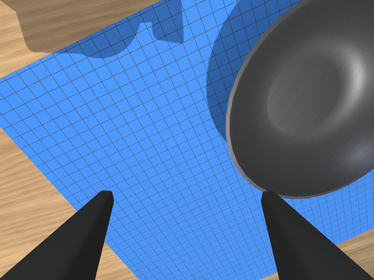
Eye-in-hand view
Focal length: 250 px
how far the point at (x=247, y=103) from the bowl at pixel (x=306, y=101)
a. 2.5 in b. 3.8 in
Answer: a
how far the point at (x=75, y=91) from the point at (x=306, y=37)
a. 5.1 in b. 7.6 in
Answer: b
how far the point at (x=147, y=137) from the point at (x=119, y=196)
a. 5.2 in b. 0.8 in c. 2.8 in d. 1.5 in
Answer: c
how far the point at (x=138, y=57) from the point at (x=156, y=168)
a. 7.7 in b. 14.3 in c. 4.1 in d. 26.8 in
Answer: c
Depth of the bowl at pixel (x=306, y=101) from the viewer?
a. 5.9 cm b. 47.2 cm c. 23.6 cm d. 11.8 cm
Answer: c
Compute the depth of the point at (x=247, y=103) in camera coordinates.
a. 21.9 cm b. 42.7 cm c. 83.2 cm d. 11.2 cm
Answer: a
